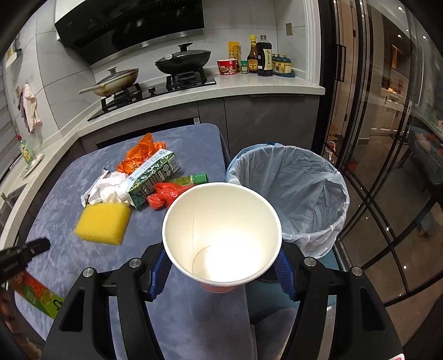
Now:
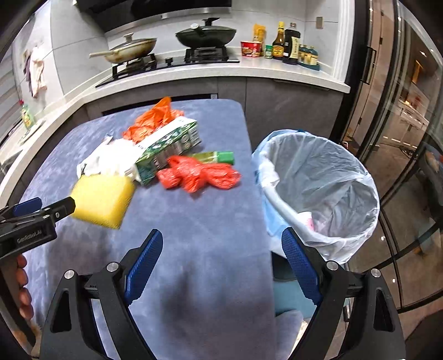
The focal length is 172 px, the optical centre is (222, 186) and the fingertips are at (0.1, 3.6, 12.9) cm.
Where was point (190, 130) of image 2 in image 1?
[169, 160]
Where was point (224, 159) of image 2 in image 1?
[198, 181]
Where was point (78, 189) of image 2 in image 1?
[85, 216]
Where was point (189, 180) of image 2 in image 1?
[171, 201]
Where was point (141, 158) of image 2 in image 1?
[132, 187]
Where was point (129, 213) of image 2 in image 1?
[128, 231]
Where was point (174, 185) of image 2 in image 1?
[161, 206]
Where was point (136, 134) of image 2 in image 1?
[127, 167]
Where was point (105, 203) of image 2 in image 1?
[108, 225]
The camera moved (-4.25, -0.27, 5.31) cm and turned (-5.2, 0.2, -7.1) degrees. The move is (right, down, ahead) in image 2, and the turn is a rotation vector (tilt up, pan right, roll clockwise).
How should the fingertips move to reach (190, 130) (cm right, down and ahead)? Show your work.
Same point in image 1: (169, 160)
Lens distortion: small
Without the rotation = (169, 160) rotated by (5.2, -0.2, 7.1) degrees = (172, 137)
Parallax in x = 172 - 190 = -18 px
Pixels from centre = 172 - 222 = -50 px
Depth = (focal length · move right - pixels from centre · move ahead) / parallax = (172 · (-4.25) - (-50) · 5.31) / (-18) = (-731 - (-265.5)) / (-18) = -465.5 / (-18) = 25.9 cm
Right of the camera ≈ -5.0 cm
Down from the camera ≈ -8.9 cm
Offset = (right, down, depth) - fingertips = (-5.0, -8.9, 25.9) - (0.1, 3.6, 12.9) = (-5.1, -12.5, 13.0) cm
Between the fingers? no
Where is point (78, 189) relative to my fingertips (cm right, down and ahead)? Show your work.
Same point in image 1: (85, 216)
Lens distortion: too large to triangulate
Estimated depth ≈ 21.0 cm
Right of the camera ≈ -23.8 cm
Down from the camera ≈ 0.5 cm
Offset = (right, down, depth) - fingertips = (-23.8, 0.5, 21.0) - (0.1, 3.6, 12.9) = (-23.9, -3.1, 8.1) cm
Between the fingers? no
